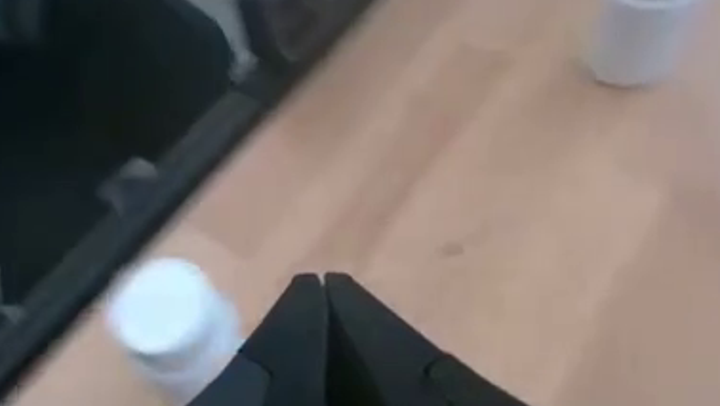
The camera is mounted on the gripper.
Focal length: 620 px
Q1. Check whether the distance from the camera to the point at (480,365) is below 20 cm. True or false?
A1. False

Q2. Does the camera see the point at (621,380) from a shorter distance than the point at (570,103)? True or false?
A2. True

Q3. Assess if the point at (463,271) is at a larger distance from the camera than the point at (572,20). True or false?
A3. False

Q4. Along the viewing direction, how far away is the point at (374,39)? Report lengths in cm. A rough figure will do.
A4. 37 cm

